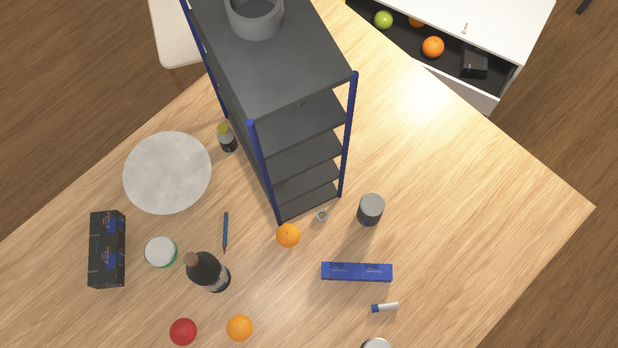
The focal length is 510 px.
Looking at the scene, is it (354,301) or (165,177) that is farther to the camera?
(165,177)

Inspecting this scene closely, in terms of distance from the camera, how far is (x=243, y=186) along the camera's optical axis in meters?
1.448

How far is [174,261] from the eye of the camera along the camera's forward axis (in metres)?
1.372

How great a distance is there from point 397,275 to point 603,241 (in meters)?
1.439

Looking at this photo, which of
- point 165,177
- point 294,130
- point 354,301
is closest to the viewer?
point 294,130

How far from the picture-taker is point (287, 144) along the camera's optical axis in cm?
94.6

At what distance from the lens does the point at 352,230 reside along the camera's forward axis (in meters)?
1.398

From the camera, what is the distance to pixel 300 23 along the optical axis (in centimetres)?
84.4

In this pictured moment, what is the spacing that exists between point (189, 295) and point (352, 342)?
1.462 feet

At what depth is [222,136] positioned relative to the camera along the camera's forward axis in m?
1.378

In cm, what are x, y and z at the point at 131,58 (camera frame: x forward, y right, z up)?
(265.8, -93.2, 60.6)

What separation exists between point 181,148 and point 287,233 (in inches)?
16.47

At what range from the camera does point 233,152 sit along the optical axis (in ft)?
4.842

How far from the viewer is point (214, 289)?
128.4 centimetres

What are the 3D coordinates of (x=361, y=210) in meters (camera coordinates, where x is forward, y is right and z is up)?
(1.300, 0.135, -0.095)

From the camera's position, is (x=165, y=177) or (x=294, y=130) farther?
(x=165, y=177)

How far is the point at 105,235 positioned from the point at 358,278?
67.5 centimetres

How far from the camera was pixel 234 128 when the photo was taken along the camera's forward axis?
4.892 feet

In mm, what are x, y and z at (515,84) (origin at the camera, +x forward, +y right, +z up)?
(2565, 1046, 452)

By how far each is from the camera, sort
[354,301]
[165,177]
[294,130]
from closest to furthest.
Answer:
[294,130] → [354,301] → [165,177]

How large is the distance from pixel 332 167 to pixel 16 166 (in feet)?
6.238

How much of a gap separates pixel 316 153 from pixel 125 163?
2.113 ft
